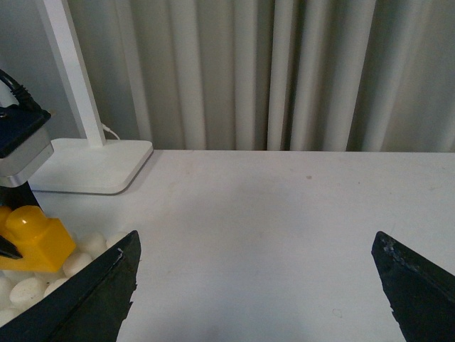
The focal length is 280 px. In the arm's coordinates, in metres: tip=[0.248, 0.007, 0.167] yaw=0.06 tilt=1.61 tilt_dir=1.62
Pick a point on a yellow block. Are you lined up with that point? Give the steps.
Yellow block: pixel (41, 239)
Where the gripper would land if lowered straight down: below the image
Offset right in the image ≈ -0.159 m
Offset up in the image ≈ 0.097 m
Image right, in the arm's axes = (cos(yaw), sin(yaw)) = (cos(0.06), sin(0.06)) = (0.998, 0.060)
Image up, in the arm's axes = (-sin(yaw), cos(yaw)) = (-0.060, 0.998)
Move = offset right × image right + offset up × image up = -0.159 × (0.998, 0.060) + 0.097 × (-0.060, 0.998) = (-0.165, 0.087) m
New position = tip + move = (0.248, 0.007) + (-0.165, 0.087) = (0.083, 0.094) m
Length of the move = √((-0.165)² + 0.087²) = 0.187 m
Lined up (within 0.02 m)? 0.187 ≥ 0.02, so no
